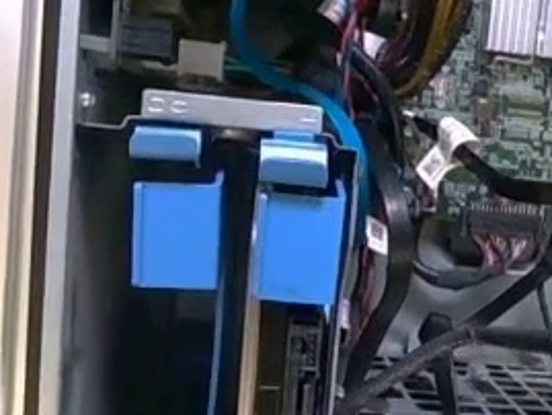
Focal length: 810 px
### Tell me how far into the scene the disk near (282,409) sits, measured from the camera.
20.5 centimetres

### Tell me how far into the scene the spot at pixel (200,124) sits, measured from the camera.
20.2 centimetres

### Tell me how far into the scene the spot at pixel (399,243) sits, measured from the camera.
23.7 centimetres

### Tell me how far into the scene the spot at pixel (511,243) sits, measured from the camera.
33.5 centimetres

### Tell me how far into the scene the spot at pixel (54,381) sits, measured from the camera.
19.4 centimetres

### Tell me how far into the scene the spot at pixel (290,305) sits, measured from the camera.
20.2 centimetres

